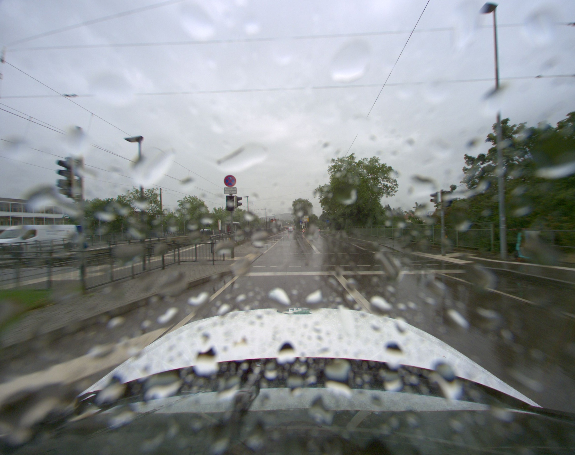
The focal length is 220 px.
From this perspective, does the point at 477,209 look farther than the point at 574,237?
Yes

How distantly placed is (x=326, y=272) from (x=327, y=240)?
40519mm

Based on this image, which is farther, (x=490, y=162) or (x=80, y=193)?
(x=490, y=162)

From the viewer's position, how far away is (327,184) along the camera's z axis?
4061 cm

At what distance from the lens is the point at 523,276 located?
6.06 m

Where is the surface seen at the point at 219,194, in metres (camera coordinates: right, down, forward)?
(-3.50, -1.49, 10.42)

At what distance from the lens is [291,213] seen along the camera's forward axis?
57.0 m

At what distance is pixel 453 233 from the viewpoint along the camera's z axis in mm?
13384

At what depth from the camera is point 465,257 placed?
9548 mm

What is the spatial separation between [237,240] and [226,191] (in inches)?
346

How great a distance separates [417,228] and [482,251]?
6061 mm

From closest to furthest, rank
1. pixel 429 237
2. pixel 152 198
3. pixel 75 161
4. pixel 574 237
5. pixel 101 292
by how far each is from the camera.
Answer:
1. pixel 101 292
2. pixel 75 161
3. pixel 574 237
4. pixel 429 237
5. pixel 152 198

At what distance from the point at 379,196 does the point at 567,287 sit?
99.1 feet

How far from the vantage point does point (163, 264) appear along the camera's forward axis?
7.54 meters

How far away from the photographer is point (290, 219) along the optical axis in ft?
185

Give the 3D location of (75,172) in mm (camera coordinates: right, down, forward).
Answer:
(-6328, -1536, 6299)

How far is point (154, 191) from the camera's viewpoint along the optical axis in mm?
46295

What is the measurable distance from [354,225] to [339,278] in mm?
34900

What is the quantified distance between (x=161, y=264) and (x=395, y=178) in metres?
36.2

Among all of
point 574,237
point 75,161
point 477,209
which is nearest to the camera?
point 75,161

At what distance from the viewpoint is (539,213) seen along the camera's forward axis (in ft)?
36.9

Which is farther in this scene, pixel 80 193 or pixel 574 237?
pixel 574 237

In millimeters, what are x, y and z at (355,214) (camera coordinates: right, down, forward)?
(11390, -1962, 38336)
